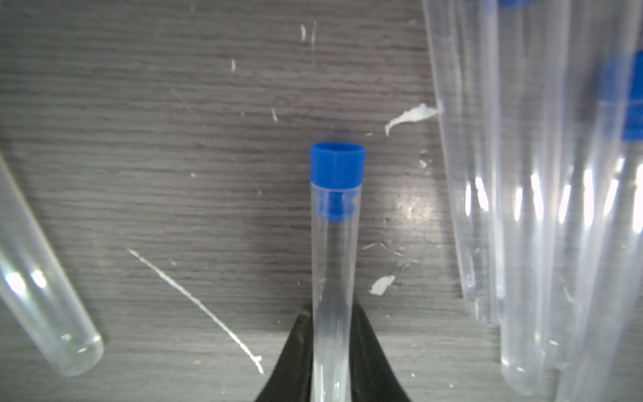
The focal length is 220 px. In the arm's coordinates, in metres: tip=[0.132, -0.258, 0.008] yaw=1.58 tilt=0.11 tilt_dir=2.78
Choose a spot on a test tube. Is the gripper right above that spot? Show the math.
Test tube: pixel (329, 327)
Where the gripper would land: (324, 322)
Offset right in the image ~ 0.001 m
Offset up in the image ~ 0.006 m (measured parallel to the ground, though from here the point appears below the landing spot)
Image right, in the arm's axes = (cos(yaw), sin(yaw)) = (cos(1.58), sin(1.58)) = (-0.009, 1.000)
Image up, in the arm's axes = (-sin(yaw), cos(yaw)) = (-1.000, -0.009)
Move = offset right * image right + offset up * image up = 0.001 * (-0.009, 1.000) + 0.006 * (-1.000, -0.009) = (-0.006, 0.001) m
Target = tip + move = (0.132, -0.258) + (-0.006, 0.001) = (0.126, -0.257) m
Distance to move = sqrt((-0.006)**2 + 0.001**2) = 0.006 m
Lined up (within 0.02 m)? 0.006 < 0.02, so yes
